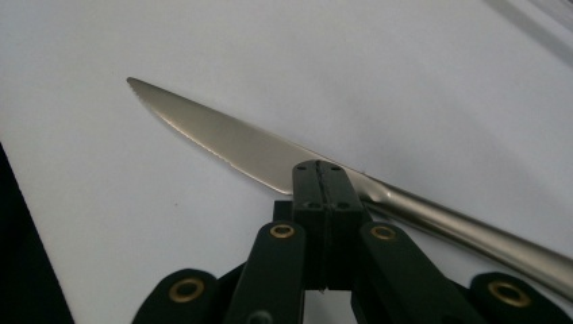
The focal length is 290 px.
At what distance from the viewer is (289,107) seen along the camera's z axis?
13.4 cm

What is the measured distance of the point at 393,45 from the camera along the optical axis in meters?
0.14

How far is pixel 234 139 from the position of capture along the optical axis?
11.5cm

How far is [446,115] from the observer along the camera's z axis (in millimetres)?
128

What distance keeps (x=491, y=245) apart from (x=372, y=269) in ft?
0.17

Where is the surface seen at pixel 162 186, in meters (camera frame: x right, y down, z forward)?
(-0.052, 0.011, 0.124)

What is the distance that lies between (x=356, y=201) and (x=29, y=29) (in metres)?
0.20

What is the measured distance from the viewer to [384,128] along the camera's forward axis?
0.13 m

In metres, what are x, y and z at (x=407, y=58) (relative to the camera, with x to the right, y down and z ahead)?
(0.057, -0.049, 0.139)

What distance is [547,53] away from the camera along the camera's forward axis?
13.5 cm

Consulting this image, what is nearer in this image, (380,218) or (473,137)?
(380,218)

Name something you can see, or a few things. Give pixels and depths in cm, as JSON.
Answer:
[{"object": "knife", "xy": [223, 138], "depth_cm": 12.5}]

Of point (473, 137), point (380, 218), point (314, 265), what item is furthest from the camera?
point (473, 137)

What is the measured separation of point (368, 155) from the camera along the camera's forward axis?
12.4 cm

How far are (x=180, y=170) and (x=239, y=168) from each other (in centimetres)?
3.3

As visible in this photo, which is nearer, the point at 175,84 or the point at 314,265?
the point at 314,265

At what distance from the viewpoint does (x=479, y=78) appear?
13.2 cm

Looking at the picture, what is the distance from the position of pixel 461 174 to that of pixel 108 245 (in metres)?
0.14
